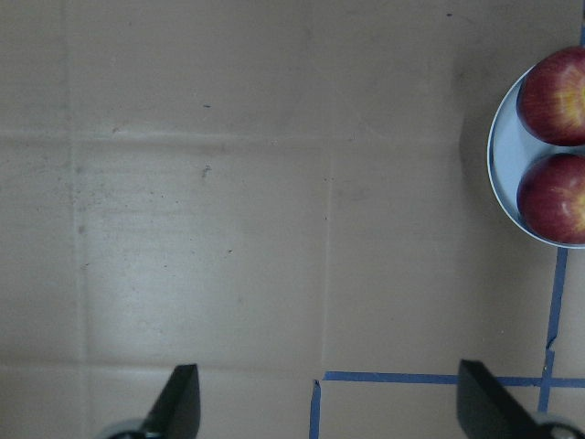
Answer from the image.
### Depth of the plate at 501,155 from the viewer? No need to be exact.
roughly 39 centimetres

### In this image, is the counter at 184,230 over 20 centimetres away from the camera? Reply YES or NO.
YES

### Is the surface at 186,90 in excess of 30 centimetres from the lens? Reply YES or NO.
YES

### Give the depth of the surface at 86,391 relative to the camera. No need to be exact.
roughly 44 centimetres

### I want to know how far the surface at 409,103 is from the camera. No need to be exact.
roughly 39 centimetres

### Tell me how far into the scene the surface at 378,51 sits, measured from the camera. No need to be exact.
roughly 39 centimetres

